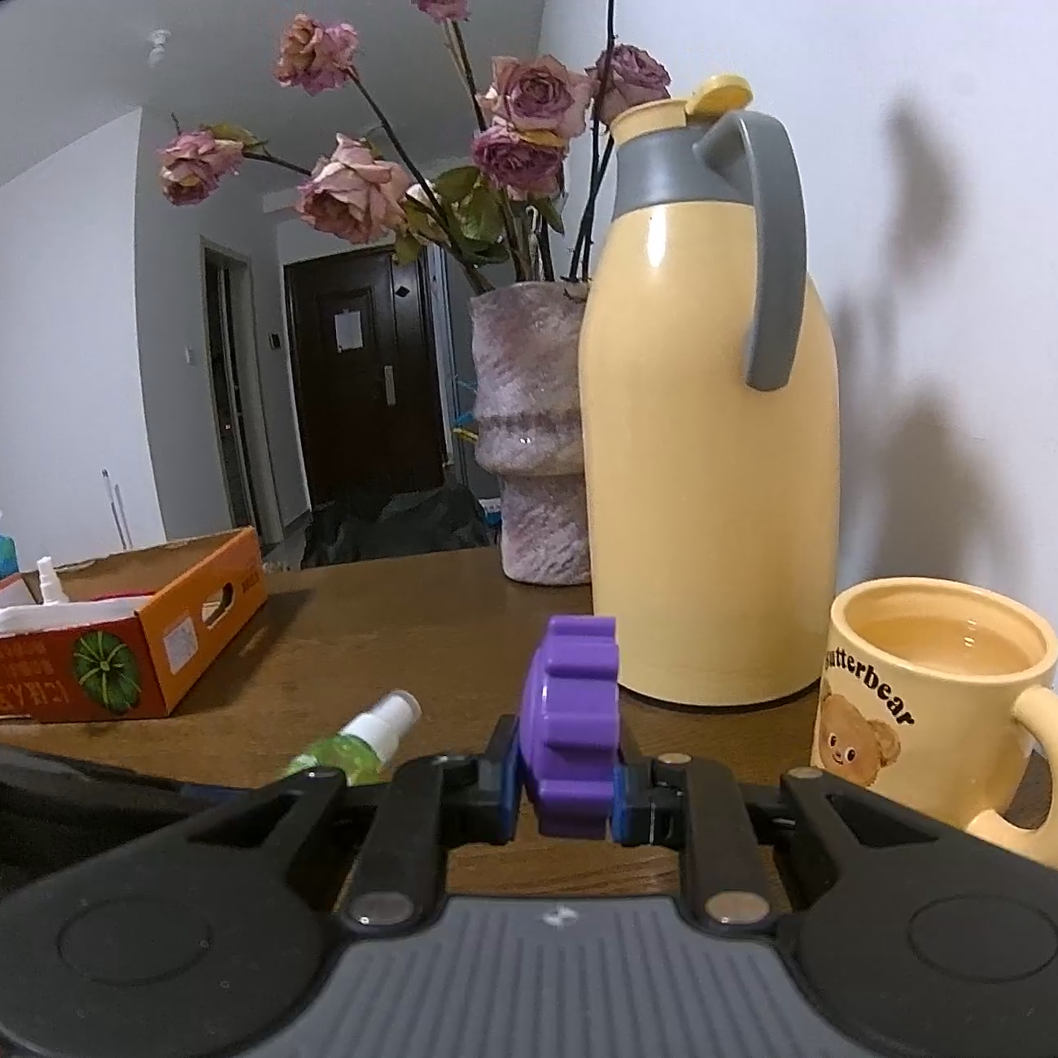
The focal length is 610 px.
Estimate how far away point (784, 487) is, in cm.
25.9
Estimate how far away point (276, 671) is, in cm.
37.6
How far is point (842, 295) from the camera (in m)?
0.420
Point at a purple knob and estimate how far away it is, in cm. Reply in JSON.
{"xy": [571, 692], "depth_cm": 11.2}
